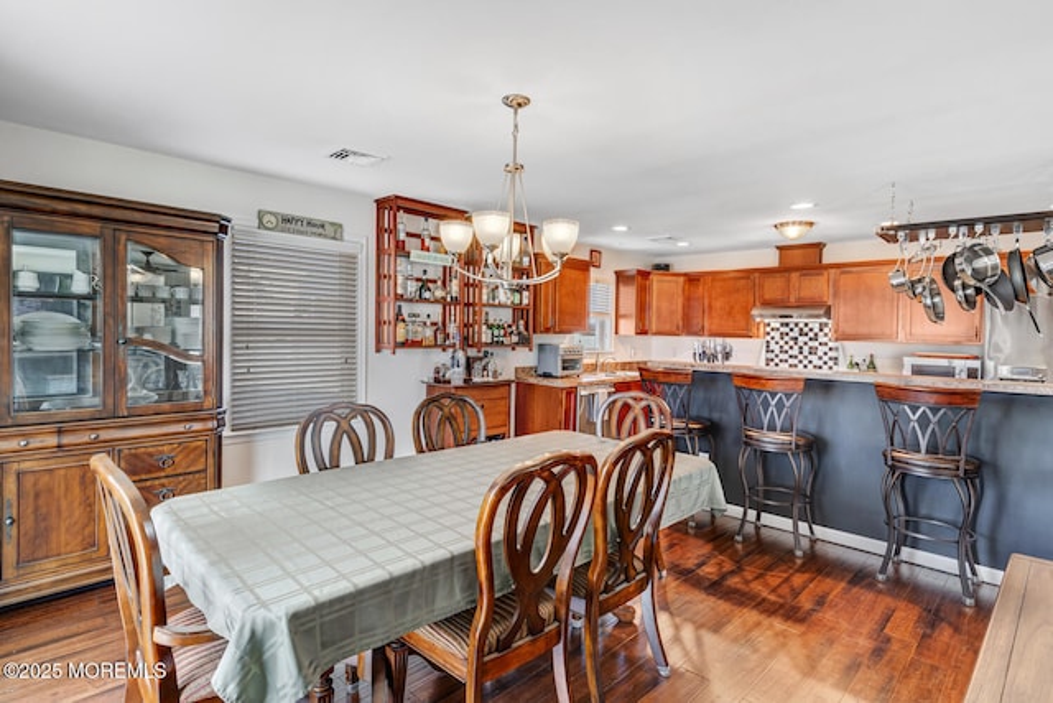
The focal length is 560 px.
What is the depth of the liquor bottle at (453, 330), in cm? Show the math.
Edges: (454, 306), (454, 349)
True size ≈ 37.8 cm
Size in pixels = 349 − 306 = 43 px
Distance from the camera = focal length × true size / size in pixels = 560 × 37.8 / 43 = 492.3 cm
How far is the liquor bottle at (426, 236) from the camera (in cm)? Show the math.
Edges: (425, 217), (426, 250)
True size ≈ 28.0 cm
Size in pixels = √((426 − 425)² + (250 − 217)²) = 33 px
Distance from the camera = focal length × true size / size in pixels = 560 × 28.0 / 33 = 475.2 cm
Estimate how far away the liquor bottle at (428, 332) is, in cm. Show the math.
Edges: (428, 313), (428, 346)
True size ≈ 27.9 cm
Size in pixels = 346 − 313 = 33 px
Distance from the camera = focal length × true size / size in pixels = 560 × 27.9 / 33 = 473.5 cm
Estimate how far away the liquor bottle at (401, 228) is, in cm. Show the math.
Edges: (401, 210), (401, 250)
True size ≈ 32.4 cm
Size in pixels = 250 − 210 = 40 px
Distance from the camera = focal length × true size / size in pixels = 560 × 32.4 / 40 = 453.6 cm
